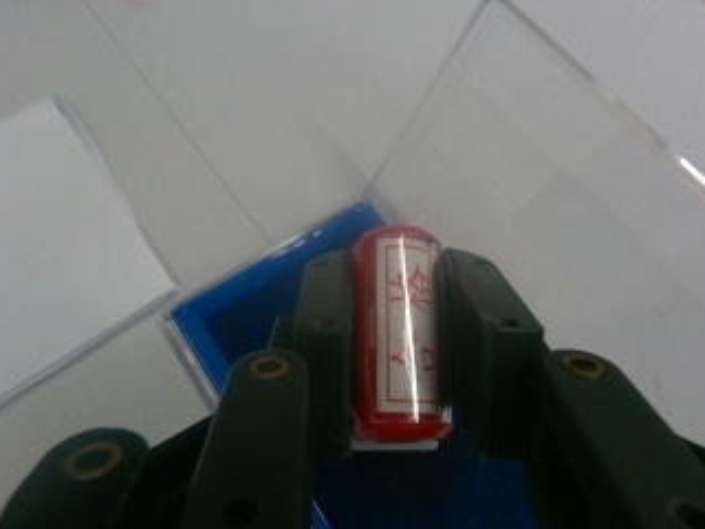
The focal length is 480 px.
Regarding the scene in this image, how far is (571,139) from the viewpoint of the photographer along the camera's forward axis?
22.2 cm

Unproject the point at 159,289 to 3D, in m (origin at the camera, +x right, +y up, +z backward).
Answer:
(-0.071, -0.009, -0.177)

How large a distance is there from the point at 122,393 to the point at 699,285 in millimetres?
235

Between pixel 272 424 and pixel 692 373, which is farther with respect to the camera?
pixel 692 373

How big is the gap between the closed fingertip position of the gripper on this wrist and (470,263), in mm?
22

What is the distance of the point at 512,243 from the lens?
0.669 ft

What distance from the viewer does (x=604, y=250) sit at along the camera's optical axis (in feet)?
0.679

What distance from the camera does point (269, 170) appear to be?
20.7 cm

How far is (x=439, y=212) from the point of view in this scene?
206 millimetres

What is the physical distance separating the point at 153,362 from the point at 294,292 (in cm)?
5.6

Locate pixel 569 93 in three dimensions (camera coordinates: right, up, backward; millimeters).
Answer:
(100, 79, -220)

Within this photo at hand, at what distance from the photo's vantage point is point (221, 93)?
22.2cm

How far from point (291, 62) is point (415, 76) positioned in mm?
61

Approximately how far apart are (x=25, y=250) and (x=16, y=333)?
3.3cm

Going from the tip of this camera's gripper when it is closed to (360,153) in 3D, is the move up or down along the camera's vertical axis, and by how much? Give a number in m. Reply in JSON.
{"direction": "up", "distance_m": 0.056}

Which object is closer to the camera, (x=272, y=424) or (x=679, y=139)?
(x=272, y=424)

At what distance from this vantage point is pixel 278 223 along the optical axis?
19.7 cm

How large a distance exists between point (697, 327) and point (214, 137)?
8.66 inches

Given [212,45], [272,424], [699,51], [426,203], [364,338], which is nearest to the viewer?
[272,424]

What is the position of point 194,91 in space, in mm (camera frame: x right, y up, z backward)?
(-73, 80, -221)

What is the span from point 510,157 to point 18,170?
0.210 meters

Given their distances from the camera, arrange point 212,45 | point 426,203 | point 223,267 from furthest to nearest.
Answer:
point 212,45, point 426,203, point 223,267

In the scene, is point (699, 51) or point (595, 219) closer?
point (595, 219)

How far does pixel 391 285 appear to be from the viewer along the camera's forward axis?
0.096 m

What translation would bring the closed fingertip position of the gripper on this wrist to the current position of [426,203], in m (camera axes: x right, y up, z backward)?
(0.023, 0.033, -0.095)

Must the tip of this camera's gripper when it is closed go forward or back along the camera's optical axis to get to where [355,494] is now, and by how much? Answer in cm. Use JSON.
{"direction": "forward", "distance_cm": 3.3}

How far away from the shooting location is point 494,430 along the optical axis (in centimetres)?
7.7
